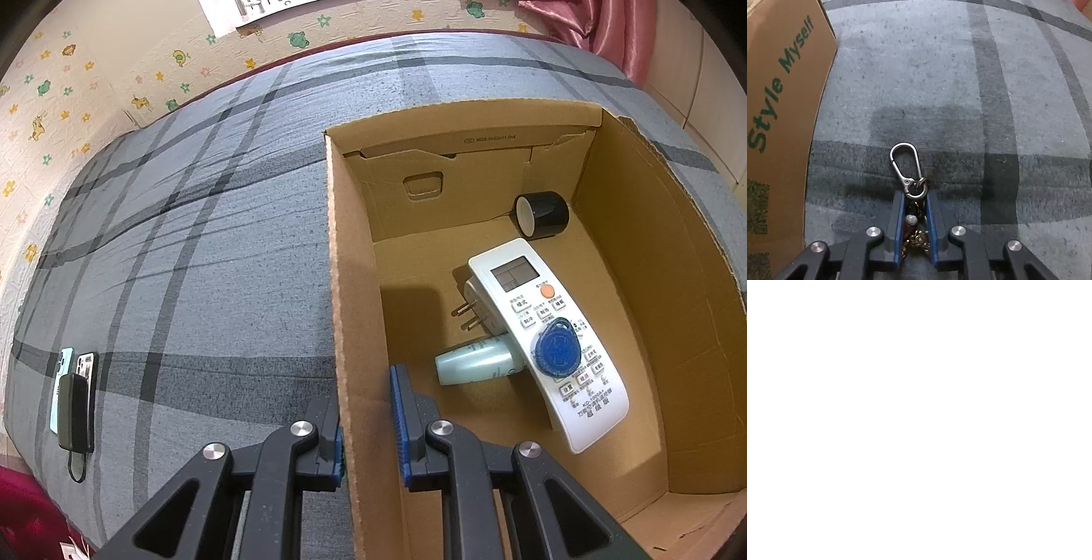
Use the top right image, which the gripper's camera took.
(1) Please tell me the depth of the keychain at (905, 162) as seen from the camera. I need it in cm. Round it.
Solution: 13 cm
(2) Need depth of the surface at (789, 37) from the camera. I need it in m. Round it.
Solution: 0.10 m
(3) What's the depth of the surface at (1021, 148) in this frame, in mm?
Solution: 128 mm
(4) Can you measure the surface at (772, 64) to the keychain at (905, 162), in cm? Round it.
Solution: 12 cm
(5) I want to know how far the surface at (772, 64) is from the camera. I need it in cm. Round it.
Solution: 8 cm
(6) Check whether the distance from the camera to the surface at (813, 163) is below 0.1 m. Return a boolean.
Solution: false
